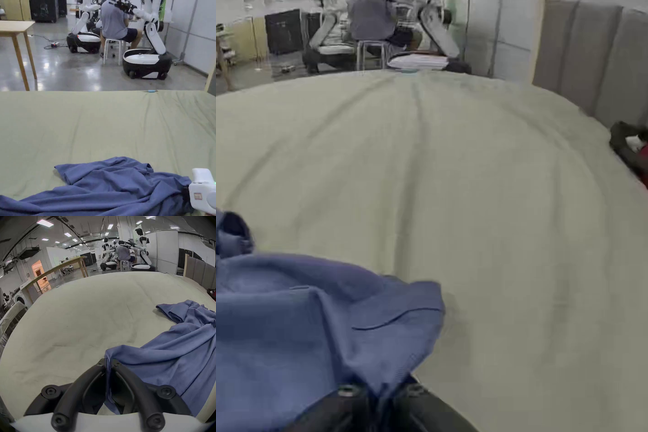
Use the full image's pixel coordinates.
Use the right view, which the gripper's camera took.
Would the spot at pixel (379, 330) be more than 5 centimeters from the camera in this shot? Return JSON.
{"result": true}
